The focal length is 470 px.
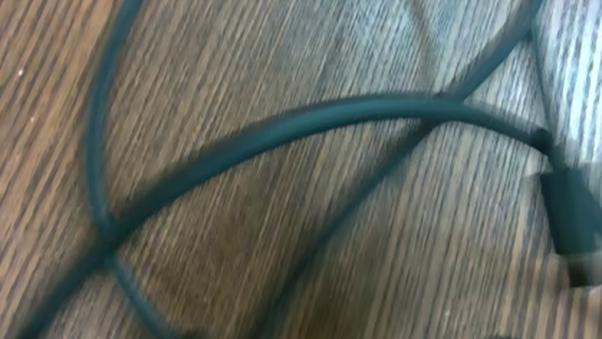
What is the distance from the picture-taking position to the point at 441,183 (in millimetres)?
129

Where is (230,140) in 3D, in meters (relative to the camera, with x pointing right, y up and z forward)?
(-0.018, 0.008, 0.128)

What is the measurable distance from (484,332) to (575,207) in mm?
46

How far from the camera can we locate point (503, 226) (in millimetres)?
127

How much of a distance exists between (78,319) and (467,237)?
101 millimetres

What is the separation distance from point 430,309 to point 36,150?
0.356ft

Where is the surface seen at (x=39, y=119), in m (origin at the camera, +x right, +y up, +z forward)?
(-0.066, 0.012, 0.126)

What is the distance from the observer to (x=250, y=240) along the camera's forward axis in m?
0.122

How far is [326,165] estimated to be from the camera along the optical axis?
5.04 inches

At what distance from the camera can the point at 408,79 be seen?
136mm

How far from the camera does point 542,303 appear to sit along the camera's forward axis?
4.83 inches

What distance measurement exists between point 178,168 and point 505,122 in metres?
0.094

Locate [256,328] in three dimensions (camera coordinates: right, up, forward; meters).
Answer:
(-0.011, -0.040, 0.117)

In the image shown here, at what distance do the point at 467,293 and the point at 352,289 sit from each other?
0.032m

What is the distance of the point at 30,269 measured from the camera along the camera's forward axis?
0.385ft

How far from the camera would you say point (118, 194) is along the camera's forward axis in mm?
123

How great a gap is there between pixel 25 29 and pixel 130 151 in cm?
4.3

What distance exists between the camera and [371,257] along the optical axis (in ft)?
0.403
